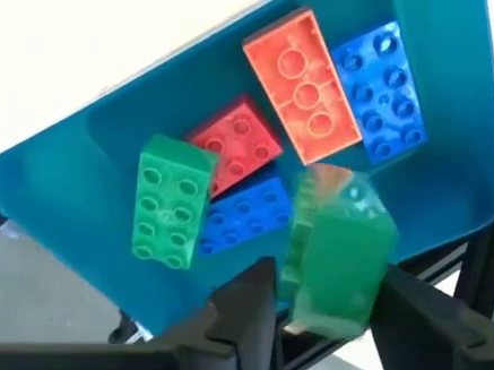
> In OpenGL-style texture coordinates with v = 0 at the bottom of the image, which has the greater v, the green block at (339,255) or the orange block at (302,84)?
the orange block
> If you edit the photo so the orange block at (302,84) and the blue block at (386,87) trade places, would the orange block at (302,84) then be on the left or right of the blue block at (386,87)?
right
> Which half of the photo could be discarded by mistake without losing the blue block at (386,87), right or left?
left
> Using column numbers that increase to the right, is the column of the red block at (228,143) the smaller number compared with the green block at (339,255)?
yes
> To centre the green block at (339,255) in a zoomed-in view, which direction should the view window pan, right or left?
right
